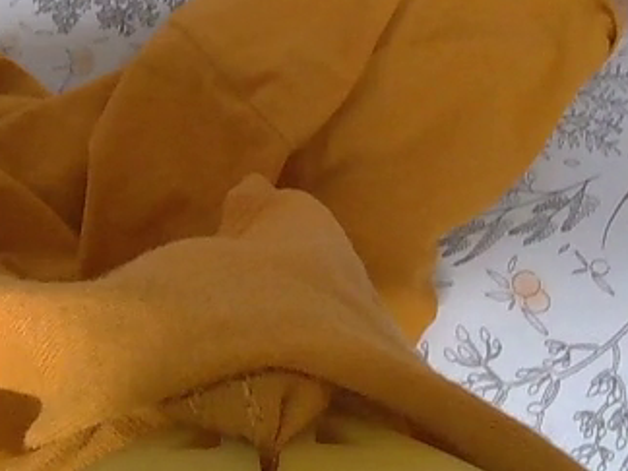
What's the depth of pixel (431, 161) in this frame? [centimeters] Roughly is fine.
31 cm.
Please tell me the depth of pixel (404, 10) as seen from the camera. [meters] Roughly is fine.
0.31 m.
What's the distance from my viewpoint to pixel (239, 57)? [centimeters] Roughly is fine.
30 cm.
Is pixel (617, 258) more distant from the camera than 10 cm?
Yes.
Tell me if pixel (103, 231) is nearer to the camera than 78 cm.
Yes.
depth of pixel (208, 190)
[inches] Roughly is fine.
12 in.
